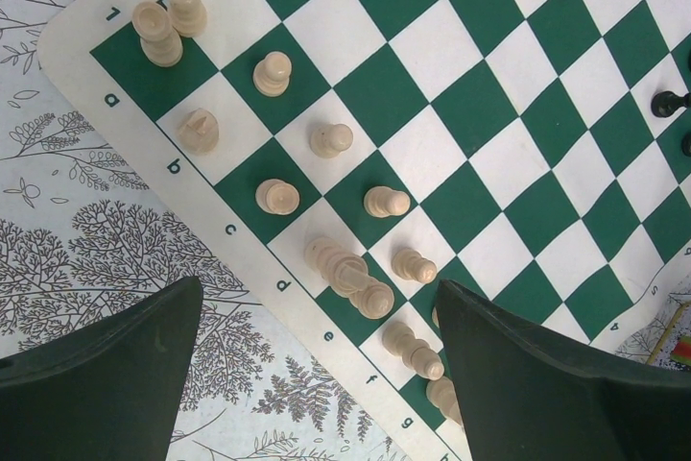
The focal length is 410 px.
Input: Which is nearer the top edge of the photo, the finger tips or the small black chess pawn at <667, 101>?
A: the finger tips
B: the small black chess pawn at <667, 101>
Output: B
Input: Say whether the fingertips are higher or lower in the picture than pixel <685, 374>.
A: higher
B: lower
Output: A
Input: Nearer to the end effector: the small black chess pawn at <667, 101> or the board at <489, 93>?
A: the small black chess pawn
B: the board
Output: B
